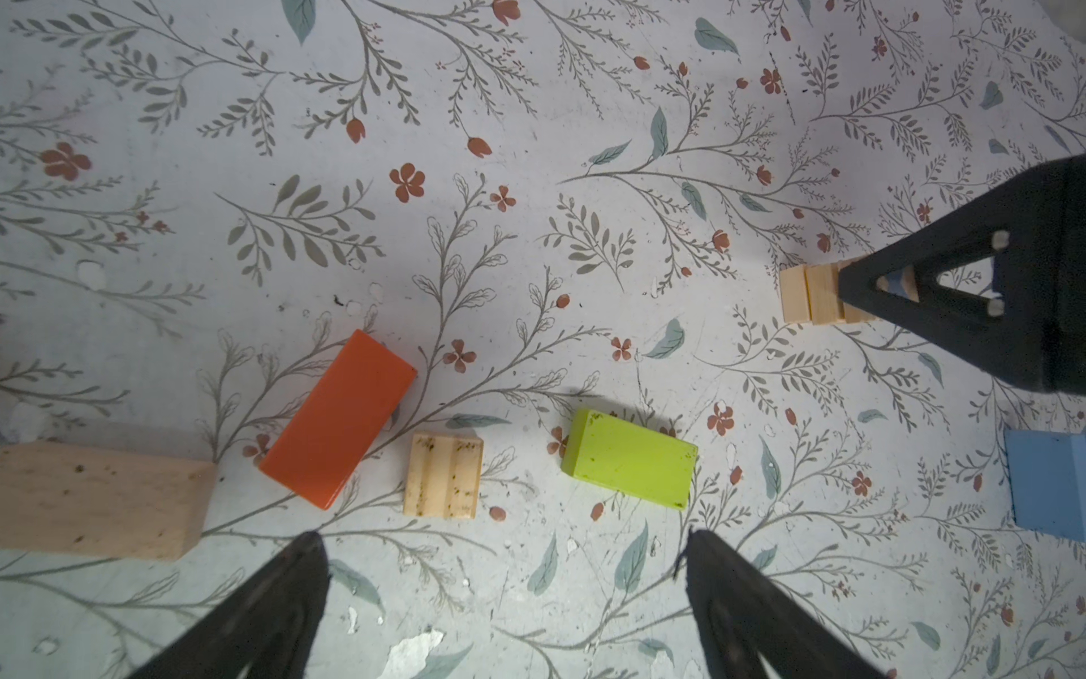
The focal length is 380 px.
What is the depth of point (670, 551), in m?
0.194
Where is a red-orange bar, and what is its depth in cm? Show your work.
Position in the image: (314, 456)
Edges: (307, 398), (373, 442)
Size in the image = √((373 − 307)² + (442 − 398)²) = 79 px
Actual size ≈ 2.9 cm
Distance from the camera = focal length × actual size / size in the image = 380 × 2.9 / 79 = 13.9 cm
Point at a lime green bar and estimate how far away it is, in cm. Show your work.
Position in the image: (620, 456)
Edges: (569, 440), (692, 477)
Size in the image = √((692 − 569)² + (477 − 440)²) = 128 px
Actual size ≈ 6.3 cm
Distance from the camera = focal length × actual size / size in the image = 380 × 6.3 / 128 = 18.7 cm
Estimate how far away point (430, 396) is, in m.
0.173
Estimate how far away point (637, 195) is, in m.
0.209
